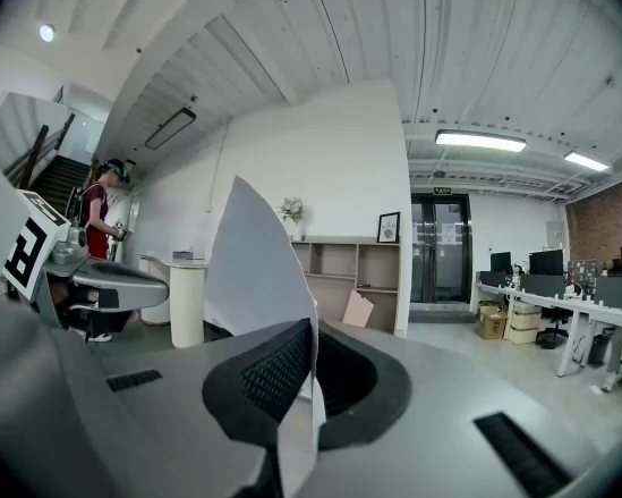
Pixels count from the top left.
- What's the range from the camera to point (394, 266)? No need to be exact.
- Roughly 107 cm.
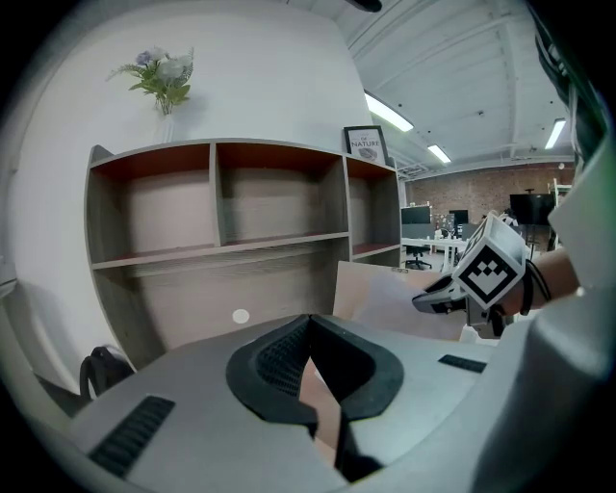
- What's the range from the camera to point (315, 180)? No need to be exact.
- Roughly 47 cm.
